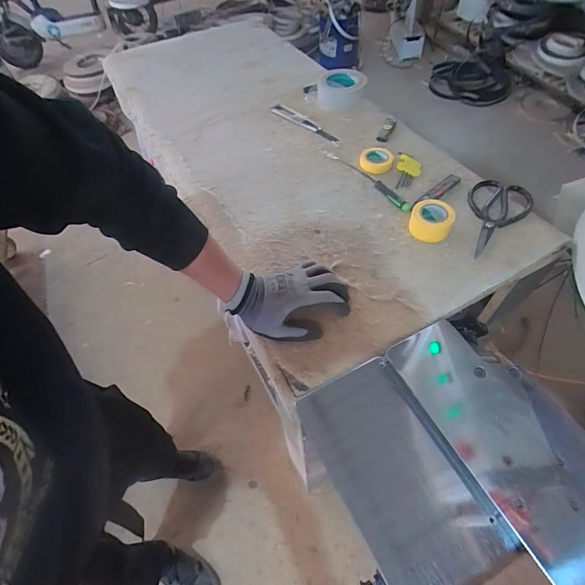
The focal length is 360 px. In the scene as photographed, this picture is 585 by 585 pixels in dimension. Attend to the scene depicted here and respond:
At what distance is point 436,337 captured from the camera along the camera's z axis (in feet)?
2.69

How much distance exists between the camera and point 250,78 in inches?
38.45

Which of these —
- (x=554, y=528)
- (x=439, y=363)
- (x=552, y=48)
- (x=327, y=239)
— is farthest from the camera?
(x=552, y=48)

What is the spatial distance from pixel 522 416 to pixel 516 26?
8.701 ft

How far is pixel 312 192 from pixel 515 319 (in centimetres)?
119.7

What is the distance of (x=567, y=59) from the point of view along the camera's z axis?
2.12 meters

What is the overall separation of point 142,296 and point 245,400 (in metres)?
0.75

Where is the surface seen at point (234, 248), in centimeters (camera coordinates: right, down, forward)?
(-10.0, -7.6, 62.7)

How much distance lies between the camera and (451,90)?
2398 mm

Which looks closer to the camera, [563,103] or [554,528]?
[554,528]

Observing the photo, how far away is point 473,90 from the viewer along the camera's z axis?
2335mm

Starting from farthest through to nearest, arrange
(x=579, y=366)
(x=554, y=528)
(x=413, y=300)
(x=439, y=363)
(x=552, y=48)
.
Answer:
(x=552, y=48) → (x=579, y=366) → (x=439, y=363) → (x=413, y=300) → (x=554, y=528)

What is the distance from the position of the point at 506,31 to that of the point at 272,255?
2.56 meters

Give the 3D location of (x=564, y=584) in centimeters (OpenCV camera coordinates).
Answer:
(26.8, 28.7, 35.9)

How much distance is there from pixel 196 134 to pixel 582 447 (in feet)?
2.84

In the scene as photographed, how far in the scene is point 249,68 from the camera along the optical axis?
101.9 cm

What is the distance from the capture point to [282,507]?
1.24 metres

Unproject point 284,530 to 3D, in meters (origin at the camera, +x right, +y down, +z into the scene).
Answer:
(-0.027, 0.782, 1.198)

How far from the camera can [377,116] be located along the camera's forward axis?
810mm

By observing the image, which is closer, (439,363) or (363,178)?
(363,178)

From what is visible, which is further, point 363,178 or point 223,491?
point 223,491

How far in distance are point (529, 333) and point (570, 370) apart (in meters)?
0.18

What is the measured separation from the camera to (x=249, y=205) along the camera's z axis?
681 millimetres
